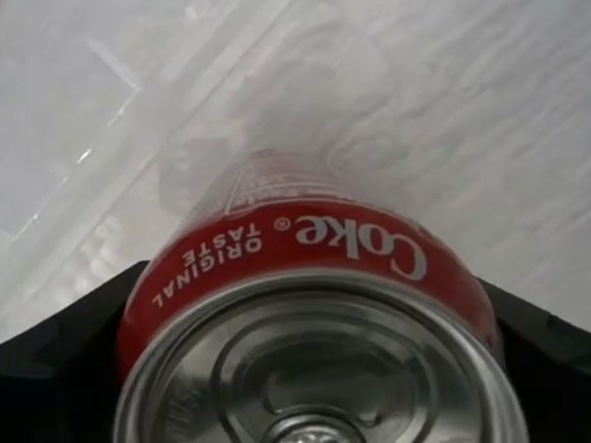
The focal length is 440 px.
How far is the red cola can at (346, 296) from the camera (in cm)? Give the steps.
True span ~ 5.7 cm
Endpoints: (131, 296), (487, 296)
Apparent span = 487 - 131 = 356 px
Distance = focal length * true span / apparent span = 440 * 5.7 / 356 = 7.0 cm
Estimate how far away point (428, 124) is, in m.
0.163
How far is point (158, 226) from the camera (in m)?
0.181
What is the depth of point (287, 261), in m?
0.062
